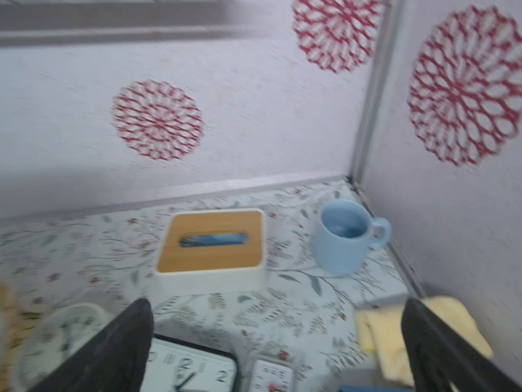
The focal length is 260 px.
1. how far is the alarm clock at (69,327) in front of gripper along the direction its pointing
approx. 6.2in
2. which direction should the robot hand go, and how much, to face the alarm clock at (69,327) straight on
11.3in to the left and 9.8in down
